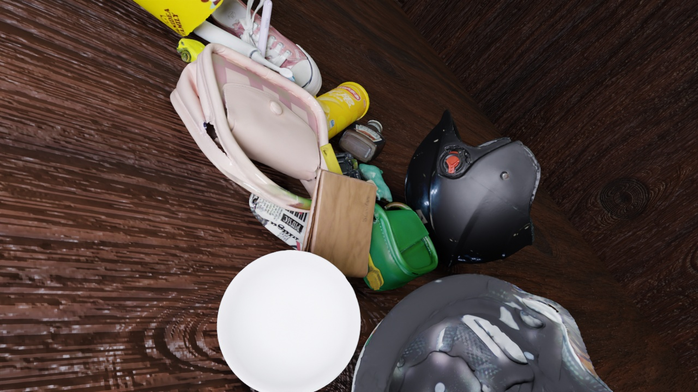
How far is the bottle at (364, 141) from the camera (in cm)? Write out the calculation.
Opposite edges: (338, 142), (385, 142)
Physical size ≈ 9.0 cm
Apparent size = 385 − 338 = 47 px
Focal length ≈ 500 px
Depth = focal length × physical size / apparent size = 500 × 9.0 / 47 = 95.7 cm
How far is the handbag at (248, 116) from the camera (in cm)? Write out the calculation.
Opposite edges: (176, 86), (327, 167)
Physical size ≈ 20.5 cm
Apparent size = √((327 − 176)² + (167 − 86)²) = 171 px
Depth = focal length × physical size / apparent size = 500 × 20.5 / 171 = 59.9 cm
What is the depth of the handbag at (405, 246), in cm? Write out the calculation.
Opposite edges: (396, 202), (396, 288)
Physical size ≈ 11.9 cm
Apparent size = 288 − 202 = 86 px
Depth = focal length × physical size / apparent size = 500 × 11.9 / 86 = 69.2 cm
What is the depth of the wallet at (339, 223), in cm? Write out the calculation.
Opposite edges: (362, 180), (345, 276)
Physical size ≈ 10.9 cm
Apparent size = √((362 − 345)² + (276 − 180)²) = 97 px
Depth = focal length × physical size / apparent size = 500 × 10.9 / 97 = 56.2 cm
